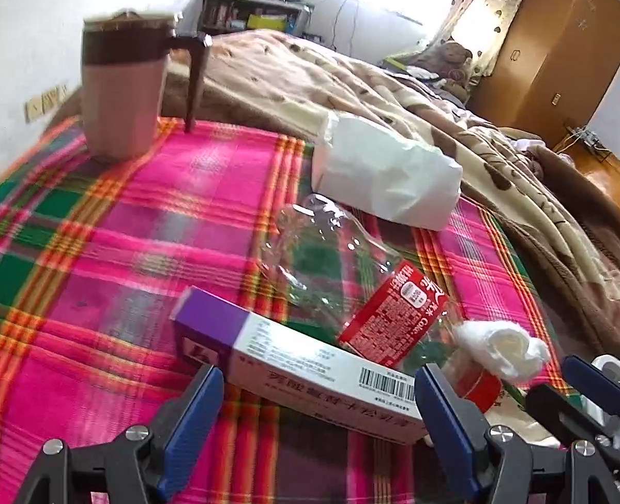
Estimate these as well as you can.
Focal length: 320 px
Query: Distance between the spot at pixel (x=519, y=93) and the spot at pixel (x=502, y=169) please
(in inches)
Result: Roughly 56.7 in.
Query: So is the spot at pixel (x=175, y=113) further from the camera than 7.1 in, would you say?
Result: Yes.
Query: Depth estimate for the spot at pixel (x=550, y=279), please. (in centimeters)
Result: It's about 44.9 cm away.
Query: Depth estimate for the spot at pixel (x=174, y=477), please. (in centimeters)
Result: I'd estimate 6.0 cm.
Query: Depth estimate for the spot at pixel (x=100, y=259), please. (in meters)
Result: Looks like 0.168 m.
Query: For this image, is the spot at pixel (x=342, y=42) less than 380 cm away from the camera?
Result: Yes.
